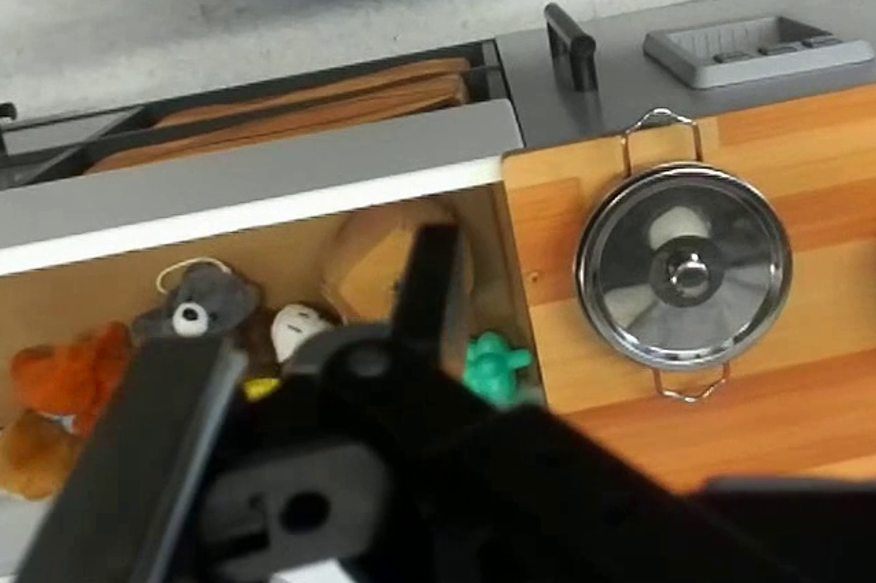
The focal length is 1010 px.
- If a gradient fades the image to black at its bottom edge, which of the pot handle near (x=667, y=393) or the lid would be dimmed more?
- the pot handle
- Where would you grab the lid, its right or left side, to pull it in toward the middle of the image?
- left
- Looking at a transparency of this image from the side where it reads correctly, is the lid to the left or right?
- right
